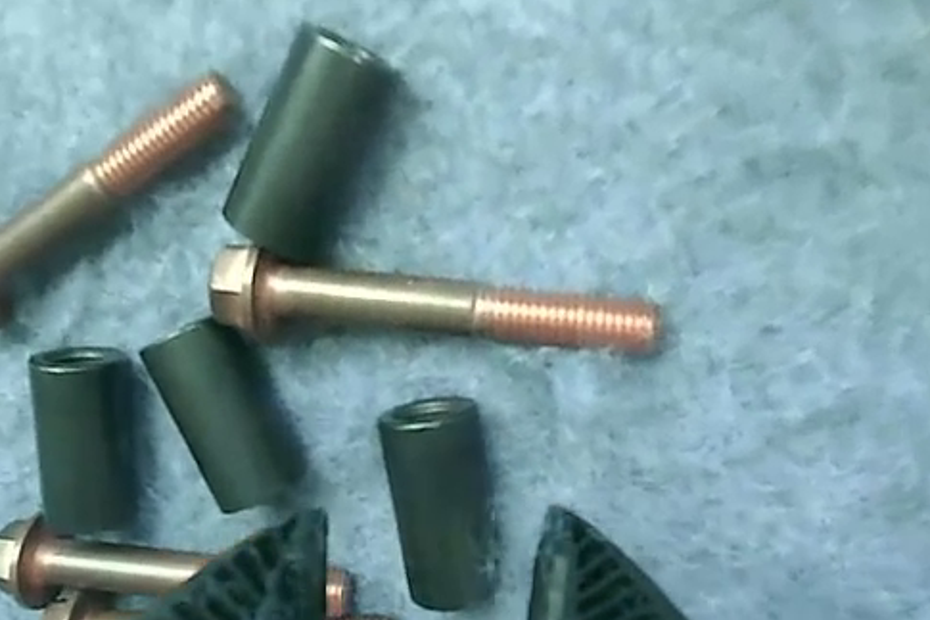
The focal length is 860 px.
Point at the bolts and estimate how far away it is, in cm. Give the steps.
Position in the image: (430, 304)
Endpoints: (212, 285), (657, 345)
Apparent span = √((657 - 212)² + (345 - 285)²) = 449 px
Real span ≈ 7.4 cm
Distance from the camera = focal length × real span / apparent span = 860 × 7.4 / 449 = 14.2 cm
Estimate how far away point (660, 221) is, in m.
0.138
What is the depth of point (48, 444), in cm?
16.7
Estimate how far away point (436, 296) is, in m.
0.144
